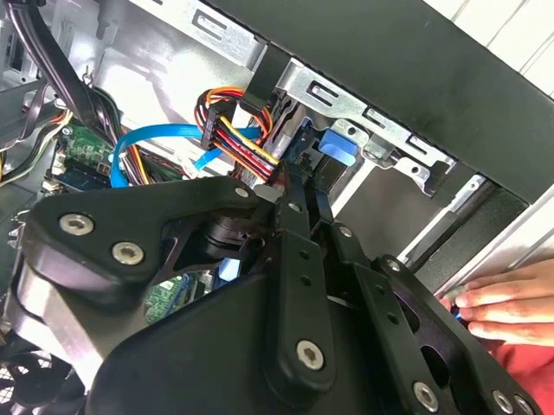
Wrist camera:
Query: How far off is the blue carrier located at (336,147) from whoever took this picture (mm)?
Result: 149 mm or so.
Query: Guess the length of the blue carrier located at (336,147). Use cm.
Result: I'd say 1.7 cm.
